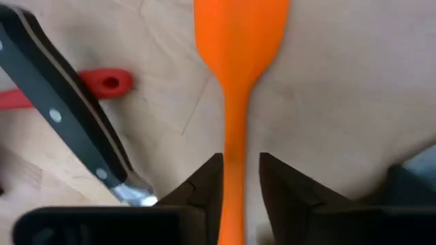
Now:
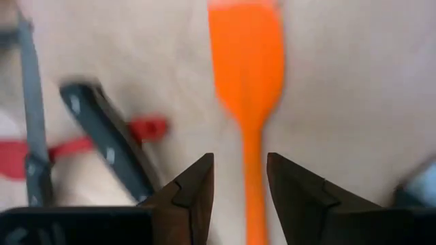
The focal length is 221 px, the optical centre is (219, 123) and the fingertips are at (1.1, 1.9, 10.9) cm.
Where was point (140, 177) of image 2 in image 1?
[102, 148]
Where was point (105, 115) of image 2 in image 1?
[46, 57]
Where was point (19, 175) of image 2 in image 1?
out of view
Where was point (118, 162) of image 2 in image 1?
[67, 128]
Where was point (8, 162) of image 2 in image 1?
out of view
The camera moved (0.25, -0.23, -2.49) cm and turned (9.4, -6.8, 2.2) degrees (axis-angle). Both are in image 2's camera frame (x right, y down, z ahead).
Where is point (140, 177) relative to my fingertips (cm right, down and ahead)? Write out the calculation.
In image 1: (102, 148)
Lens distortion: small, but the parallax is too slight for a reliable depth
Depth: about 13.8 cm
Right of the camera = (x - centre x) * depth / focal length = (140 - 219) * 13.8 / 221 = -4.9 cm
Down from the camera = (y - centre y) * depth / focal length = (177 - 123) * 13.8 / 221 = 3.4 cm
Offset = (right, down, depth) - fingertips = (-4.9, 3.4, 13.8) - (1.1, 1.9, 10.9) = (-6.0, 1.5, 2.9) cm
Between the fingers? no
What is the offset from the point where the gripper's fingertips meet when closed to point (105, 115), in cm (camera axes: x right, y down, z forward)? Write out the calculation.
In image 1: (46, 57)
Lens distortion: small, but the parallax is too slight for a reliable depth
Depth: about 13.3 cm
Right of the camera = (x - centre x) * depth / focal length = (105 - 219) * 13.3 / 221 = -6.9 cm
Down from the camera = (y - centre y) * depth / focal length = (115 - 123) * 13.3 / 221 = -0.5 cm
Offset = (right, down, depth) - fingertips = (-6.9, -0.5, 13.3) - (1.1, 1.9, 10.9) = (-8.0, -2.4, 2.4) cm
Between the fingers? no
